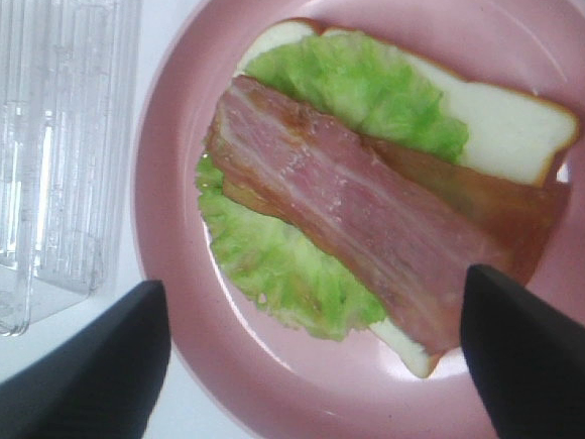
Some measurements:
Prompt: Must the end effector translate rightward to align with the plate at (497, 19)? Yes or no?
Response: Yes.

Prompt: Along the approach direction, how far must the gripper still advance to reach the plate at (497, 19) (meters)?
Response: 0.087 meters ahead.

